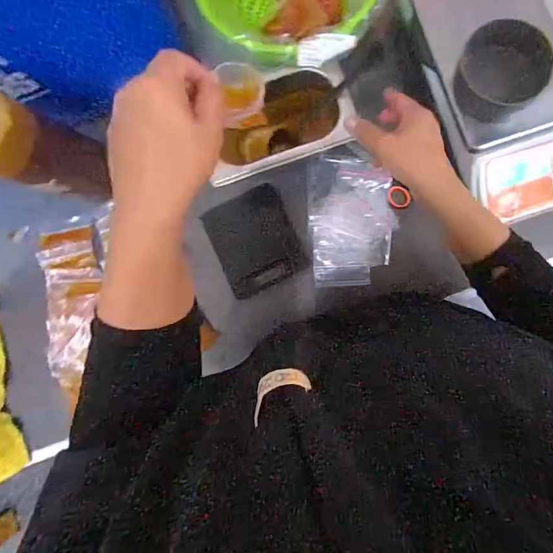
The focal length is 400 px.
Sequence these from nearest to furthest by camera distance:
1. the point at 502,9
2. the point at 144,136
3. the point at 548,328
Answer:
1. the point at 144,136
2. the point at 548,328
3. the point at 502,9

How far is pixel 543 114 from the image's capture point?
1.224 ft

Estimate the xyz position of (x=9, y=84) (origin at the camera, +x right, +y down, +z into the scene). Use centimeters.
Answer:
(-27.1, -20.4, 44.3)

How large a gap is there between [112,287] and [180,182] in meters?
0.082

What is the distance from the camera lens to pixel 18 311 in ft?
2.072

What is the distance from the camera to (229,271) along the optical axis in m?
0.540

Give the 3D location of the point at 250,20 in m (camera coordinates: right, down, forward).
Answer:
(-0.036, -0.362, 0.529)

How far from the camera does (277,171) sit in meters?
0.523

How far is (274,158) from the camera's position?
1.471ft

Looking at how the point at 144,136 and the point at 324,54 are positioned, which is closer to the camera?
the point at 144,136

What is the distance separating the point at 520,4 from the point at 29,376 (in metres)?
0.783

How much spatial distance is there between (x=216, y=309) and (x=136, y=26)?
0.379 metres

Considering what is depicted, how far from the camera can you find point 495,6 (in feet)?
1.269

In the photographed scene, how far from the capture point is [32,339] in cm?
63.1

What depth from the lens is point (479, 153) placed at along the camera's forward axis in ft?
1.292

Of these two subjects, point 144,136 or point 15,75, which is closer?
point 144,136

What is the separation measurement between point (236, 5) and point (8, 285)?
0.499 meters

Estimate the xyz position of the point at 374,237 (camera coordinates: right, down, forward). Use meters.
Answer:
(0.131, -0.054, 0.505)

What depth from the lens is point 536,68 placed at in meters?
0.321

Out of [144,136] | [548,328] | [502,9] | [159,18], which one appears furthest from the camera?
[159,18]

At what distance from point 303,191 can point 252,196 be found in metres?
0.068

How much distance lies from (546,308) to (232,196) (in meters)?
0.384

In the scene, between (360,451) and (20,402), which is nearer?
(360,451)
